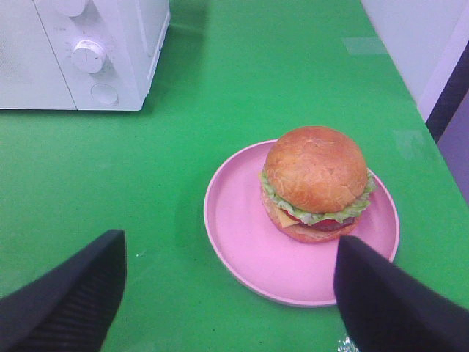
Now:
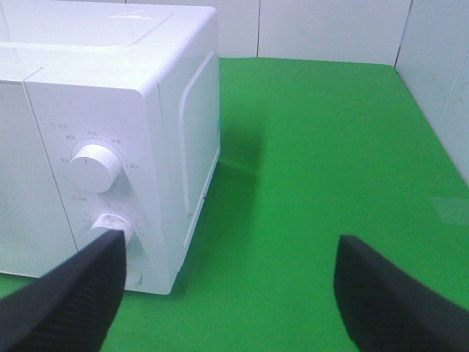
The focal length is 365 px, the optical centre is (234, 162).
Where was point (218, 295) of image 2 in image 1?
[178, 112]
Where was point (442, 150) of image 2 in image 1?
[357, 3]
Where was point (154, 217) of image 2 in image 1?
[120, 40]
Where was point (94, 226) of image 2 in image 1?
[74, 50]
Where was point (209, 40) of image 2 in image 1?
out of view
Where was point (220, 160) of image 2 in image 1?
[171, 24]
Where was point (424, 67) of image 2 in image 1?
out of view
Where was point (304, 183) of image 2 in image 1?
[243, 36]
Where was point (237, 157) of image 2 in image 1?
[185, 21]
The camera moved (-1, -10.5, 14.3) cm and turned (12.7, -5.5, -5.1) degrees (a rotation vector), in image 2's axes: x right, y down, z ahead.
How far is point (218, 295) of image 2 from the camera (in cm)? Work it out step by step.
In image 1: (178, 112)
Lens distortion: small
With the camera's turn undone = (178, 112) rotated by (-12.7, 5.5, 5.1) degrees = (215, 190)
Shift in y = 190 - 295 = -105 px
Pixels from centre = 190 - 162 = 28 px
Depth = (focal length × move down - pixels from centre × move ahead) / shift = (365 × (-10.5) - 28 × 14.3) / (-105) = (-3832.5 - 400.4) / (-105) = -4232.9 / (-105) = 40.3 cm
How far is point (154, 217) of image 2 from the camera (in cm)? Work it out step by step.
In image 1: (120, 40)
Lens distortion: small
With the camera's turn undone = (120, 40) rotated by (-12.7, 5.5, 5.1) degrees = (169, 119)
Shift in y = 119 - 217 = -98 px
Pixels from centre = 119 - 162 = -43 px
Depth = (focal length × move down - pixels from centre × move ahead) / shift = (365 × (-10.5) - (-43) × 14.3) / (-98) = (-3832.5 - (-614.9)) / (-98) = -3217.6 / (-98) = 32.8 cm
